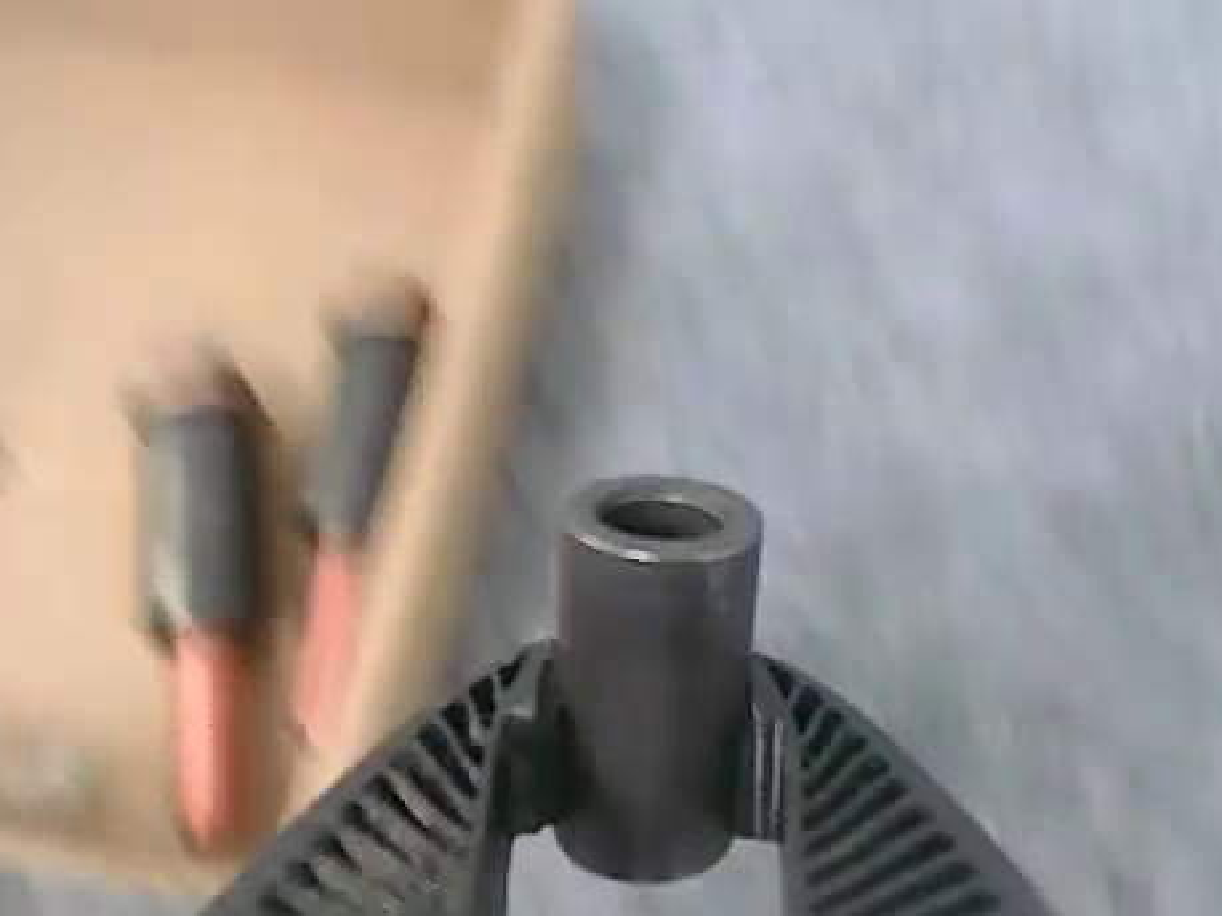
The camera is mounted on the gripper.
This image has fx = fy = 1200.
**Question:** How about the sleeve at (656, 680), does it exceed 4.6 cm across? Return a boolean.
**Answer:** False

